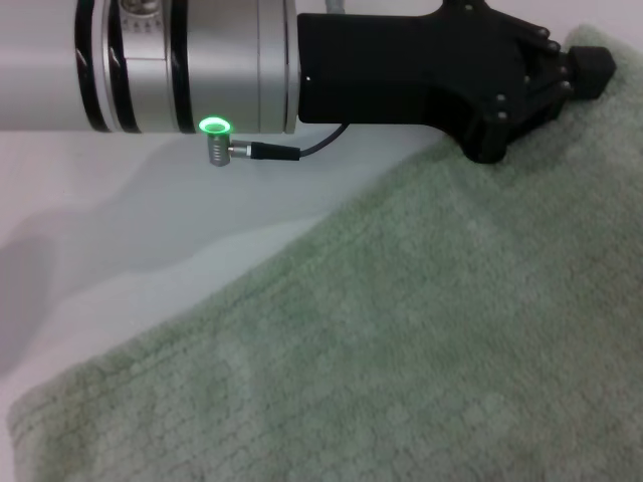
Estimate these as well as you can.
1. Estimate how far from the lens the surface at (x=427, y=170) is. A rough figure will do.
Maybe 296 mm.
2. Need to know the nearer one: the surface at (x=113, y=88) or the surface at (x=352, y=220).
I'd say the surface at (x=113, y=88).
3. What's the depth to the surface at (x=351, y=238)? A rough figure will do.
I'd say 293 mm.
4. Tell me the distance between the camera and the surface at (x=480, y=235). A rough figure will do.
It's 274 mm away.
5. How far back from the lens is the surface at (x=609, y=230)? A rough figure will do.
257 mm.
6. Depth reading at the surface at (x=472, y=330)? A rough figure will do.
That's 253 mm.
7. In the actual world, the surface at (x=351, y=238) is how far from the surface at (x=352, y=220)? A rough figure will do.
Approximately 10 mm.
